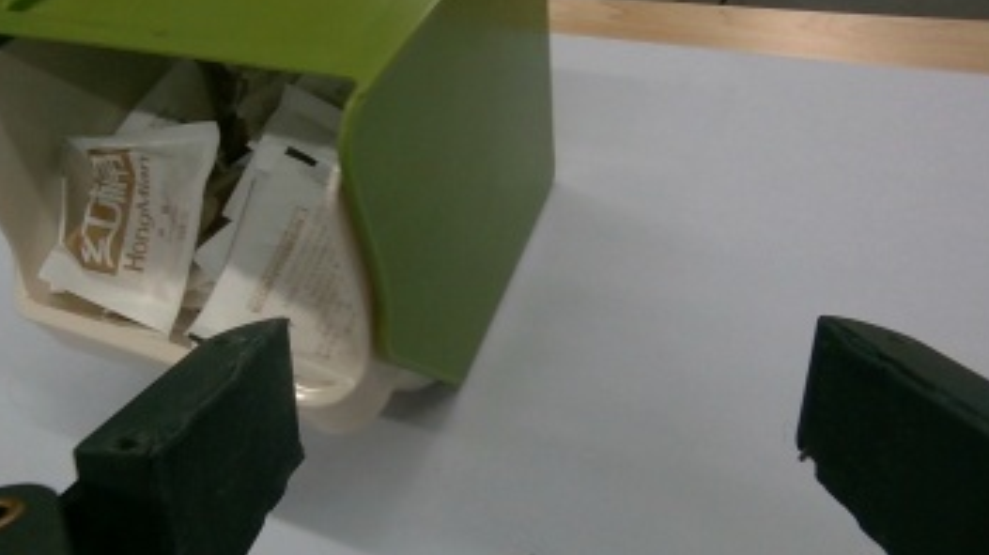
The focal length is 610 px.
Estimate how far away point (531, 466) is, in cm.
20.8
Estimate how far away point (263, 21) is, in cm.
15.1
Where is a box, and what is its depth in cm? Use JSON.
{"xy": [35, 63], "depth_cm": 18.5}
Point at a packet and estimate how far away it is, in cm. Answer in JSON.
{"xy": [136, 176], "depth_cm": 18.8}
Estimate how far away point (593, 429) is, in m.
0.213
